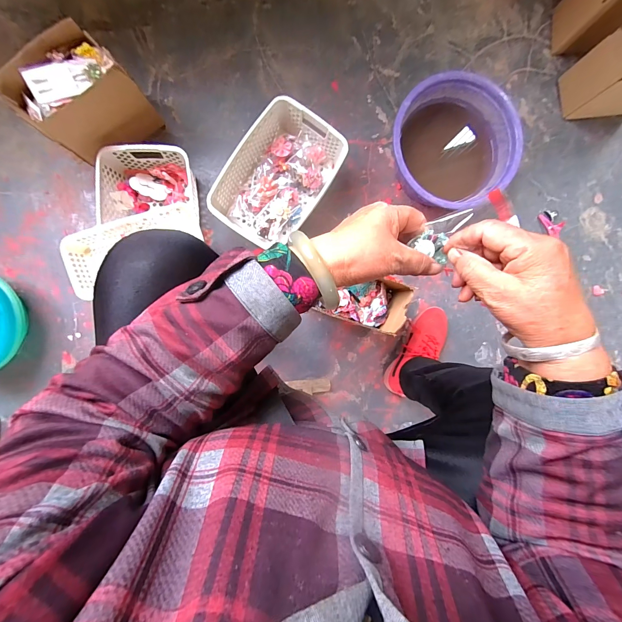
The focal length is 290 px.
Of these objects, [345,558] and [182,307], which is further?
[182,307]

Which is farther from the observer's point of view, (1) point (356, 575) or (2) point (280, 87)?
(2) point (280, 87)

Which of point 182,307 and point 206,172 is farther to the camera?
point 206,172

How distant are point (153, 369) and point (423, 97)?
797 millimetres

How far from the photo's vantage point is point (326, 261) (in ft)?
0.759

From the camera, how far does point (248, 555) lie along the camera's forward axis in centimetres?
14.9

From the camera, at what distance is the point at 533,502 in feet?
0.807

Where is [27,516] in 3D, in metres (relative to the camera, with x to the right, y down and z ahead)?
(-0.131, 0.095, 0.136)

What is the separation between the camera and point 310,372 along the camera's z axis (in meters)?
0.749

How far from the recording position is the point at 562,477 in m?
0.231

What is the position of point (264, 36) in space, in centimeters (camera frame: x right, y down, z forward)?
(-11.5, -67.9, 72.6)

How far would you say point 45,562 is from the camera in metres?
0.121

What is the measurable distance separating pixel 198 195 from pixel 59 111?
268 mm

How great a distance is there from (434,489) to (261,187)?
641 mm

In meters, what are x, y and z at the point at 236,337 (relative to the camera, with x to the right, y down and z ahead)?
(-0.058, 0.021, 0.228)

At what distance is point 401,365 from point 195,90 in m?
0.836

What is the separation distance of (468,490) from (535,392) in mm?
172

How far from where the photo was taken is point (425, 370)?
0.601 m

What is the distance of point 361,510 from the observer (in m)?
0.195

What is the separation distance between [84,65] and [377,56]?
2.141ft

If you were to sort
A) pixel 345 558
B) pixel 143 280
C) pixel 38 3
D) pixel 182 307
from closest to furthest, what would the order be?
pixel 345 558 < pixel 182 307 < pixel 143 280 < pixel 38 3

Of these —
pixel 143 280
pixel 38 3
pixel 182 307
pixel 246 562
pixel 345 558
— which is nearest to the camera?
pixel 246 562

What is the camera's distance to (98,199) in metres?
0.622
